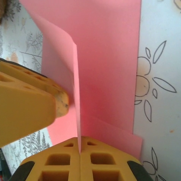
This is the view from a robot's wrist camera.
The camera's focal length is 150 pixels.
Operator: Which one is deeper in the image, the paper at (x=109, y=56) or the point at (x=3, y=137)? Use a full sentence.
Robot: When the point at (x=3, y=137) and the paper at (x=109, y=56) are compared by camera distance, the farther is the paper at (x=109, y=56).
Operator: Please compare the point at (x=63, y=138) and the point at (x=109, y=122) and say which is nearer to the camera. Use a full sentence.
Robot: Weighing the point at (x=63, y=138) against the point at (x=109, y=122) for camera distance, the nearer is the point at (x=109, y=122).
Operator: Estimate how far from the lens the point at (x=9, y=58) is. Use a full sentence.
Robot: The image puts the point at (x=9, y=58) at a depth of 25.0 centimeters.
Operator: So is the point at (x=18, y=60) further from the camera than 30 centimeters, would you say? (Y/N)
Robot: N.
Operator: Depth reading at the point at (x=88, y=58)? Use a full sentence.
Robot: The image puts the point at (x=88, y=58) at a depth of 9.7 centimeters.
Operator: Measure the straight-line distance from the paper at (x=109, y=56) to the point at (x=109, y=122). Use a full sentence.
Robot: The straight-line distance between the paper at (x=109, y=56) and the point at (x=109, y=122) is 3.9 centimeters.
Operator: What's the depth to the point at (x=101, y=92)? Use a full sentence.
Robot: The depth of the point at (x=101, y=92) is 9.3 centimeters.
